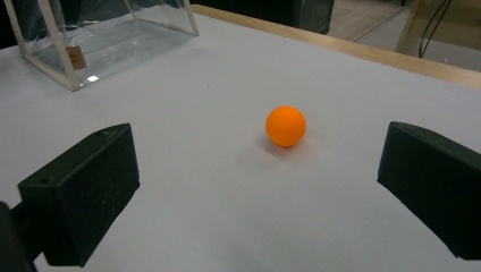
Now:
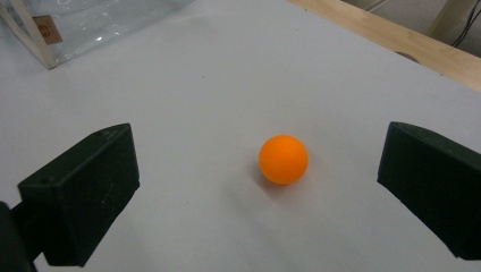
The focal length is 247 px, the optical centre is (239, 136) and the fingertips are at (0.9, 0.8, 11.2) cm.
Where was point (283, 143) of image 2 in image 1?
[284, 110]
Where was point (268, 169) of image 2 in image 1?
[274, 131]
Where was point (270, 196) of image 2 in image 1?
[278, 158]
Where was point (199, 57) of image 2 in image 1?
[202, 73]
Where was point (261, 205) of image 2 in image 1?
[270, 166]
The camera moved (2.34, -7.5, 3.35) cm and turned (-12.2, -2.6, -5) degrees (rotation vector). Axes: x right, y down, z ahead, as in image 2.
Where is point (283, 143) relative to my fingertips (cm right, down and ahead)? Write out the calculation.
Same point in image 1: (284, 110)
Lens distortion: small
With the camera's turn undone = (284, 110) rotated by (12.2, 2.6, 5) degrees = (303, 59)
Disparity in y = 59 - 143 = -84 px
Pixels from centre = 59 - 136 = -77 px
Depth = (focal length * move down - pixels from centre * move ahead) / disparity = (247 * (-7.5) - (-77) * 3.35) / (-84) = (-1852.5 - (-257.95)) / (-84) = -1594.55 / (-84) = 19.0 cm
Right of the camera = (x - centre x) * depth / focal length = (283 - 239) * 19.0 / 247 = 3.4 cm
Down from the camera = (y - centre y) * depth / focal length = (143 - 136) * 19.0 / 247 = 0.5 cm
Offset = (right, down, depth) - fingertips = (3.4, 0.5, 19.0) - (0.9, 0.8, 11.2) = (2.5, -0.3, 7.8) cm
Between the fingers? no
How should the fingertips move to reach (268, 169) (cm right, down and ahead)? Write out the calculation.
Same point in image 1: (274, 131)
Lens distortion: small
With the camera's turn undone = (274, 131) rotated by (12.2, 2.6, 5) degrees = (289, 81)
Disparity in y = 81 - 169 = -88 px
Pixels from centre = 81 - 136 = -55 px
Depth = (focal length * move down - pixels from centre * move ahead) / disparity = (247 * (-7.5) - (-55) * 3.35) / (-88) = (-1852.5 - (-184.25)) / (-88) = -1668.25 / (-88) = 19.0 cm
Right of the camera = (x - centre x) * depth / focal length = (268 - 239) * 19.0 / 247 = 2.2 cm
Down from the camera = (y - centre y) * depth / focal length = (169 - 136) * 19.0 / 247 = 2.5 cm
Offset = (right, down, depth) - fingertips = (2.2, 2.5, 19.0) - (0.9, 0.8, 11.2) = (1.3, 1.7, 7.8) cm
Between the fingers? no
